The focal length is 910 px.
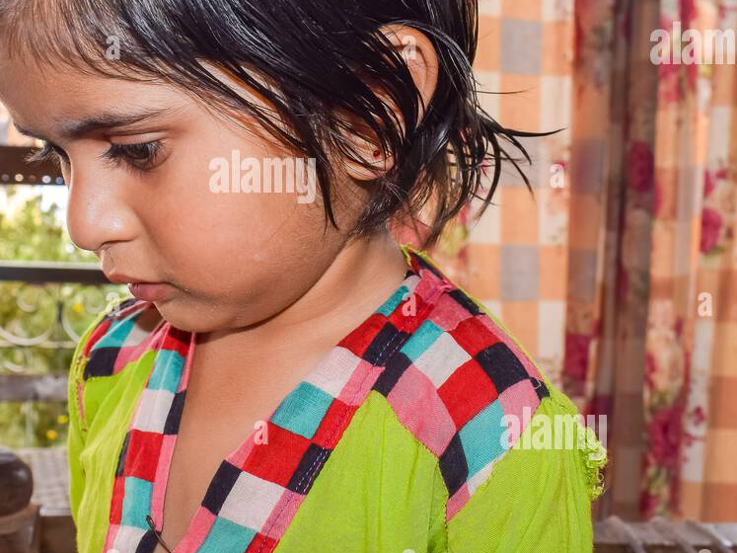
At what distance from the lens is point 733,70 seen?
2388 millimetres

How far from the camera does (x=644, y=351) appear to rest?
96.7 inches

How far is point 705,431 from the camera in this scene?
99.0 inches

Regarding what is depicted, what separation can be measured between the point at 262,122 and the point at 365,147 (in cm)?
9

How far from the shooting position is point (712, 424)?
2537 mm

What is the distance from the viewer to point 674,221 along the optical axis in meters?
2.40

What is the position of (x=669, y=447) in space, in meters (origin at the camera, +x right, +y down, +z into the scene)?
(0.76, 0.44, 2.49)

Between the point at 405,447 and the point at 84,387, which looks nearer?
the point at 405,447

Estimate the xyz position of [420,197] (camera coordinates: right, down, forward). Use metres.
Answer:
(0.04, -0.07, 0.78)

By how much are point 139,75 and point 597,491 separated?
17.4 inches

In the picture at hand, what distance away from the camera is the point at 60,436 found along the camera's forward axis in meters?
2.91

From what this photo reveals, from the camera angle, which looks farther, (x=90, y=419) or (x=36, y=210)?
(x=36, y=210)

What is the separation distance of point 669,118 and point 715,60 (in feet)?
0.60

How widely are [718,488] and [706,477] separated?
0.12ft

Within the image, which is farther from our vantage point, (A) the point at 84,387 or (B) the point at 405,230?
(B) the point at 405,230

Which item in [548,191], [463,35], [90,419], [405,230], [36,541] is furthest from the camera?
[548,191]

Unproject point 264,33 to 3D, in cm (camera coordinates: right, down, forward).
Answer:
(-7, -16, 58)

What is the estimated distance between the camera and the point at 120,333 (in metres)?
0.86

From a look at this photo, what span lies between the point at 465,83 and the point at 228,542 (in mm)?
377

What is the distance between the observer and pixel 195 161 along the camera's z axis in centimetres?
57

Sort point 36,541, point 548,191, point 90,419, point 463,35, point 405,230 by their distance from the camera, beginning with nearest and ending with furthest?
point 36,541
point 463,35
point 90,419
point 405,230
point 548,191

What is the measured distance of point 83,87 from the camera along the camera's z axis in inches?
21.4

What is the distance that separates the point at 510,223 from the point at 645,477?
76cm
